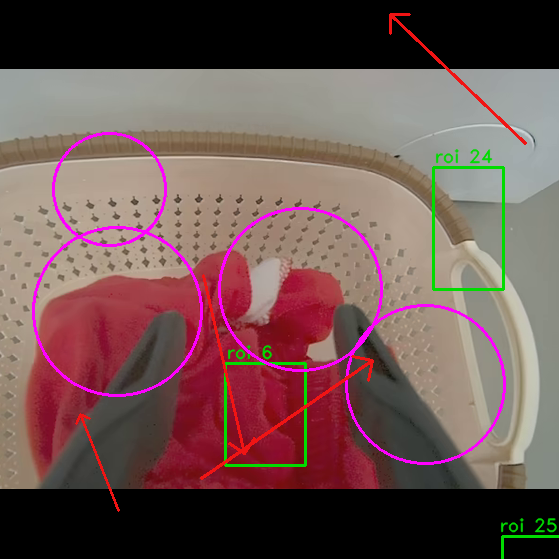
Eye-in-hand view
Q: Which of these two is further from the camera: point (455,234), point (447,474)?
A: Point (455,234)
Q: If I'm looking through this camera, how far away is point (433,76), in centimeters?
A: 23.7 cm
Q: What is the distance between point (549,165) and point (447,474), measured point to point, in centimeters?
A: 36.5 cm
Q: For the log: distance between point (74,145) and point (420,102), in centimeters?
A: 19.0 cm
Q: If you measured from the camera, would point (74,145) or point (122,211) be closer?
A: Point (74,145)
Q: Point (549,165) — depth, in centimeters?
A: 35.5 cm
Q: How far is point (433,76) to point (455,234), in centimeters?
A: 8.5 cm
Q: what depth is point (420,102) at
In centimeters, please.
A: 25.9 cm
